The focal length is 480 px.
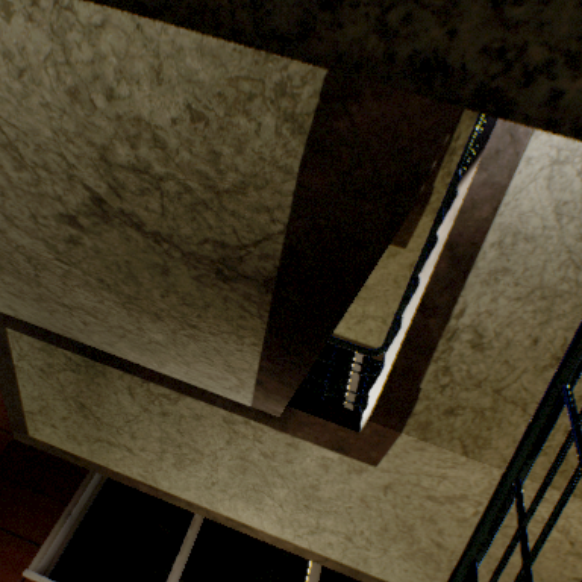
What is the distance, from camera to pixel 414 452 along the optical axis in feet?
11.9

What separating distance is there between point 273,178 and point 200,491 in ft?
14.3

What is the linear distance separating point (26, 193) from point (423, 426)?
299 centimetres

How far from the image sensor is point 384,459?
3737 millimetres

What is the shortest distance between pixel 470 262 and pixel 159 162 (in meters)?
2.77

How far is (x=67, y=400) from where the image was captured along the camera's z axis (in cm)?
431

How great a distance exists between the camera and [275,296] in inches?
62.8

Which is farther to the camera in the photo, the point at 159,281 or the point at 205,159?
the point at 159,281

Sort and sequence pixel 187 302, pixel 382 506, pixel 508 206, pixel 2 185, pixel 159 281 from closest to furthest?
1. pixel 2 185
2. pixel 159 281
3. pixel 187 302
4. pixel 508 206
5. pixel 382 506

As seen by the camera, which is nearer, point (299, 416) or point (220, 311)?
point (220, 311)

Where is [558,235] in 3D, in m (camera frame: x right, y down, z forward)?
(1.66, -0.31, 3.46)

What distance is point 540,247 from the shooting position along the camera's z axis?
3.46m

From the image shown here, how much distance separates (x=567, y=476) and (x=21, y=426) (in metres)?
5.00

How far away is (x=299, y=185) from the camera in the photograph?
1.05 metres

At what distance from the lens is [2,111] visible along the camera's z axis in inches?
44.7

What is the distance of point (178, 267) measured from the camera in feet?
5.39

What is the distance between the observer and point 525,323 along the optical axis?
3481 millimetres

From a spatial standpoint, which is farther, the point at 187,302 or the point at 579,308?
the point at 579,308

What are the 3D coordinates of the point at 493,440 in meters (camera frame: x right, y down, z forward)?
(1.39, 1.06, 3.52)

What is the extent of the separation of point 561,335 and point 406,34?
337 cm

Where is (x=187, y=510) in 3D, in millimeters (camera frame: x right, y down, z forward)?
(-1172, 2485, 5107)

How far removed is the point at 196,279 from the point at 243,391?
5.59 feet

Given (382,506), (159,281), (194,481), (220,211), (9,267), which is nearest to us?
(220,211)
